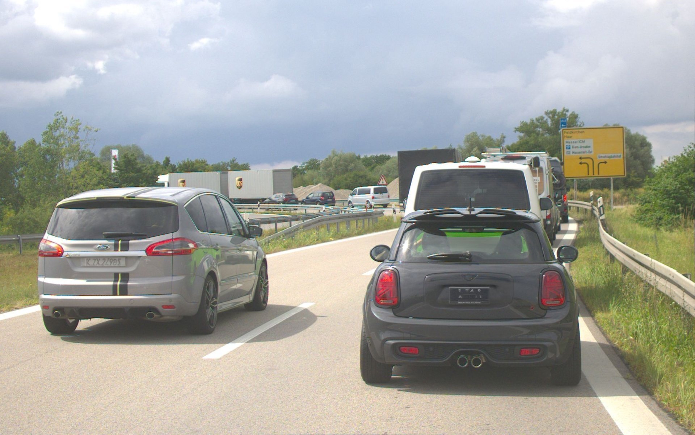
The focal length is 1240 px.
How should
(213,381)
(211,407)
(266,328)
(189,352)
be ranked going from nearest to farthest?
(211,407)
(213,381)
(189,352)
(266,328)

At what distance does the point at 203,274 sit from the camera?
12.8 meters

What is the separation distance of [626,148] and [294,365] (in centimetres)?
7142

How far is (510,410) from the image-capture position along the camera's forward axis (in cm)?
892

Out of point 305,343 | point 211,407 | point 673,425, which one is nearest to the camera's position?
point 673,425

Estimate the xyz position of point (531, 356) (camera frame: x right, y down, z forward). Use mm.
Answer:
(1393, 1064, 9255)

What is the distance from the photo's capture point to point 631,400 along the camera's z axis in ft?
30.6

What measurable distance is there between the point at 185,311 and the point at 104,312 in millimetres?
830

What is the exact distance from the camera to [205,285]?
1295cm

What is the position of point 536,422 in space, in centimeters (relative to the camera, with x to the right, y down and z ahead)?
(128, 139, 831)

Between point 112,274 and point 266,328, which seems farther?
point 266,328

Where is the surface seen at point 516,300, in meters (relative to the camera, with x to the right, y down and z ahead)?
(1.27, 0.64, 9.24)

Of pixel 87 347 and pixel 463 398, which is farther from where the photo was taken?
pixel 87 347

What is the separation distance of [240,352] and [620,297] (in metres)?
6.58

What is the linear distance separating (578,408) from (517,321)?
31.0 inches

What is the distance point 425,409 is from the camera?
29.3 feet

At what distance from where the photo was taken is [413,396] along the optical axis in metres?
9.48

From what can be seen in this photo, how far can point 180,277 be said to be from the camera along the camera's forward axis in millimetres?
12443

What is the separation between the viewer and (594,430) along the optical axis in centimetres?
812

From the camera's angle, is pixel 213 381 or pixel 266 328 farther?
pixel 266 328

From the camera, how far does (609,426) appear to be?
8283mm

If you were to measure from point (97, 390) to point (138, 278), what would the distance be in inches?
102

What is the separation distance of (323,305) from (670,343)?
21.4 feet
